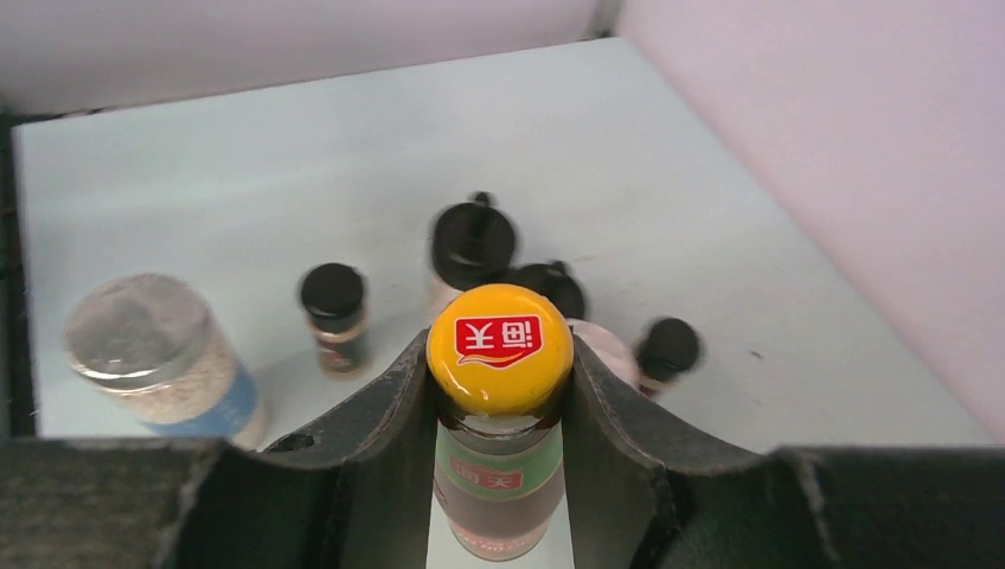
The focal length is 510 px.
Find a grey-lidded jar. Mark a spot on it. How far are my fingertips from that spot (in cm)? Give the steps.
Where the fingertips would meet: pixel (501, 342), depth ≈ 14.9 cm
Grey-lidded jar: pixel (148, 349), depth ≈ 23.0 cm
Ahead = object depth - fingertip depth = 23.0 - 14.9 = 8.1 cm
Right of the fingertips ≈ -16.1 cm
Down from the fingertips ≈ 1.2 cm
Total distance = sqrt(ahead^2 + right^2 + down^2) = sqrt(8.1^2 + (-16.1)^2 + 1.2^2) = 18.1 cm
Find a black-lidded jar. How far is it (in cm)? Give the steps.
Pixel: (333, 287)
Edges: (308, 322), (364, 319)
Apparent span = sqrt((364 - 308)^2 + (322 - 319)^2) = 56 px
Actual span ≈ 3.3 cm
Depth = focal length * actual span / apparent span = 510 * 3.3 / 56 = 30.1 cm
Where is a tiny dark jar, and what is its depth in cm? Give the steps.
Pixel: (667, 350)
Edges: (647, 334), (677, 373)
Apparent span = sqrt((677 - 647)^2 + (373 - 334)^2) = 49 px
Actual span ≈ 3.1 cm
Depth = focal length * actual span / apparent span = 510 * 3.1 / 49 = 32.3 cm
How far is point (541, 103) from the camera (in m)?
0.612
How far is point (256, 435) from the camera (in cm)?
34.6
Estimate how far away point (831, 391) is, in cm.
46.3
